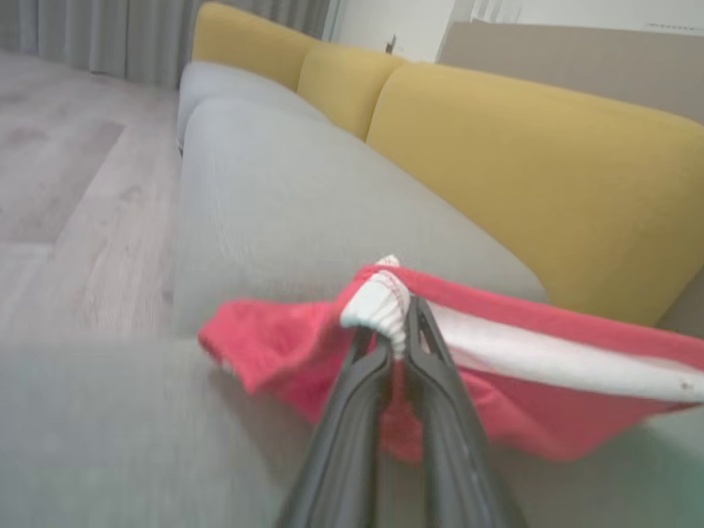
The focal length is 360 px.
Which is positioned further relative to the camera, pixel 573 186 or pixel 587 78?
pixel 587 78

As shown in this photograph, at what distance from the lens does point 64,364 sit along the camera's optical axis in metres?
0.194

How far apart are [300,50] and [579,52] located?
1.846m

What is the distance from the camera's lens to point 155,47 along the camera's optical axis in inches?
113.37

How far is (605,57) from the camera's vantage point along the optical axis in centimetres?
89.0

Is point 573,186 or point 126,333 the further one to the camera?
point 126,333

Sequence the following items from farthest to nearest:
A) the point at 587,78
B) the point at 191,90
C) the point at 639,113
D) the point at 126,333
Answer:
the point at 191,90, the point at 587,78, the point at 126,333, the point at 639,113

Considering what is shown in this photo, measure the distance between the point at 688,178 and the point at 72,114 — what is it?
228.2 centimetres

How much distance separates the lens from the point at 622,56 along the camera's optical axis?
0.847 meters

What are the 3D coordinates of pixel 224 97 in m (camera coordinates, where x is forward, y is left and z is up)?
(1.239, 0.414, 0.545)

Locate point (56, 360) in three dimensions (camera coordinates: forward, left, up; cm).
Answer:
(19.6, 15.2, -5.0)

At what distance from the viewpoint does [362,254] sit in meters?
0.453

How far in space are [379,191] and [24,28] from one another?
3.309 metres

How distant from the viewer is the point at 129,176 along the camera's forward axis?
1334 mm

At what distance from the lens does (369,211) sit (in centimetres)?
56.5

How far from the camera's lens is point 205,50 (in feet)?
7.518

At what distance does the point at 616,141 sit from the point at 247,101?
1020mm

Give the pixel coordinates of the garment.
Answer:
(551, 359)
